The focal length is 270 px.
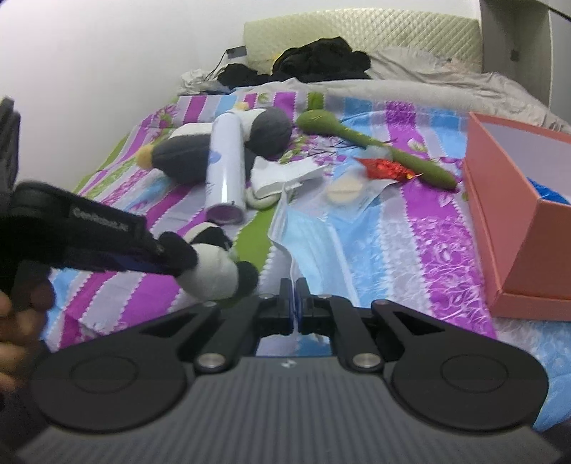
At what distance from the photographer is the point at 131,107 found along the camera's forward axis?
131.1 centimetres

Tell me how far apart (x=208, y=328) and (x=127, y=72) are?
175.6 centimetres

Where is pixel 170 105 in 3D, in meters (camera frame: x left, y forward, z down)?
(0.436, 0.837, -0.430)

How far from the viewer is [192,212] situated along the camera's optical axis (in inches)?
16.18

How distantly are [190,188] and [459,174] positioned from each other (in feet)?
1.67

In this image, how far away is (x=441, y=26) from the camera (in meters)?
1.28

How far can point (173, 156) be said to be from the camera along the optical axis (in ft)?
1.40

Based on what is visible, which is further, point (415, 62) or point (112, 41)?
point (112, 41)

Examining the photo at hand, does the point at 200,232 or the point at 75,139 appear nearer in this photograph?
the point at 200,232

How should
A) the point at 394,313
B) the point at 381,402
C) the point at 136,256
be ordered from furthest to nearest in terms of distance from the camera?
the point at 136,256
the point at 394,313
the point at 381,402

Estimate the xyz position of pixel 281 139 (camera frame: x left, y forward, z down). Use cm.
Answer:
(1.6, 51.6, -16.8)

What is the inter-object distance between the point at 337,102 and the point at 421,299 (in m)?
0.62

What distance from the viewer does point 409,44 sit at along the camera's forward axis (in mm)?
1445

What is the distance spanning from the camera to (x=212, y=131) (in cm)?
43.4

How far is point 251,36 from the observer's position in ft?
5.67

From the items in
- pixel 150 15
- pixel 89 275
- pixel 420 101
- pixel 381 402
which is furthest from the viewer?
pixel 150 15

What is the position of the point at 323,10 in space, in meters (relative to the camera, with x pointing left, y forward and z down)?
(-0.259, 1.504, -1.587)

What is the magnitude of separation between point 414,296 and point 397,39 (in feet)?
6.46

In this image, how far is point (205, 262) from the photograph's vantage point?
202 millimetres

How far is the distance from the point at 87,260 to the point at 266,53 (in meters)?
2.12

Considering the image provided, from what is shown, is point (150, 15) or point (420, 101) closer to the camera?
point (420, 101)

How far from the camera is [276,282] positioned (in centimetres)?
27.1

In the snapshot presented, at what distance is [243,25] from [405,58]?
4.893 feet
